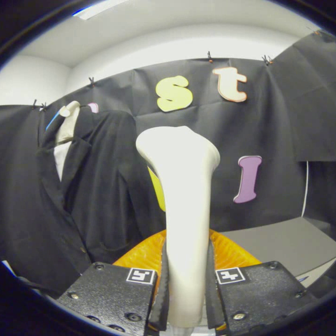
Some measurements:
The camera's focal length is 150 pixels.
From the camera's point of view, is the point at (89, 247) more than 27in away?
no

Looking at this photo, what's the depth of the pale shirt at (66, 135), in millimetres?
373mm

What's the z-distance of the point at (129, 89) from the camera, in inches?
30.8in

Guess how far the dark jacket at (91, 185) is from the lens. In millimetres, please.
327mm

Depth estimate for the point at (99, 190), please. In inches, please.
12.7in

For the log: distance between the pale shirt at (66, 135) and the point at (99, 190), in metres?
0.232m

